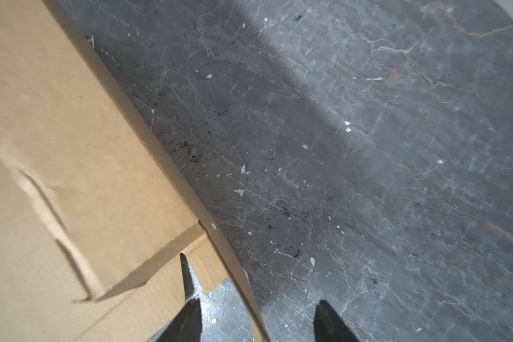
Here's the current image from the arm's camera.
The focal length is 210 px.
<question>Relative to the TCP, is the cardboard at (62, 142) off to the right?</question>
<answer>no</answer>
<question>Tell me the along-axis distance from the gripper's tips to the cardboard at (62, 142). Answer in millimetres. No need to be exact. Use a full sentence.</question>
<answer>The axial distance from the jaws to the cardboard at (62, 142) is 18 mm.</answer>
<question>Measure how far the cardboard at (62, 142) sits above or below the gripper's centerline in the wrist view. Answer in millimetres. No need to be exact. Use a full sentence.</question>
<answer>For the arm to point straight at the cardboard at (62, 142), its up/down shift in the gripper's own frame is 66 mm up.</answer>
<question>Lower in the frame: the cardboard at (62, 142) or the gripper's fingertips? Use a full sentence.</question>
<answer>In the frame, the gripper's fingertips appear lower than the cardboard at (62, 142).</answer>
